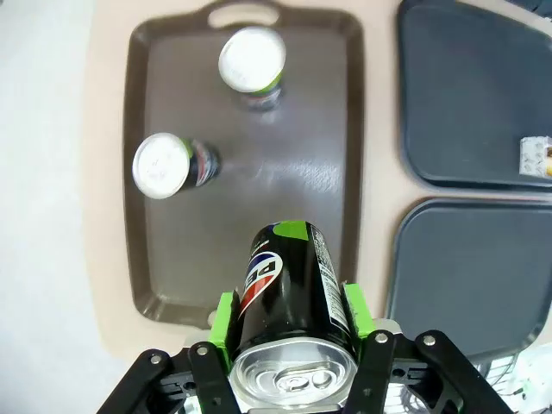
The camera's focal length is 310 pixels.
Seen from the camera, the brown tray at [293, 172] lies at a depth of 367 mm.
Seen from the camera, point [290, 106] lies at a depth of 354 mm.
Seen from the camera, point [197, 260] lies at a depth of 392 mm.
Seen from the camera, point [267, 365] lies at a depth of 108 mm.
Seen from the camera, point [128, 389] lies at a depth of 83 mm.
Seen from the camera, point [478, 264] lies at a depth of 381 mm.
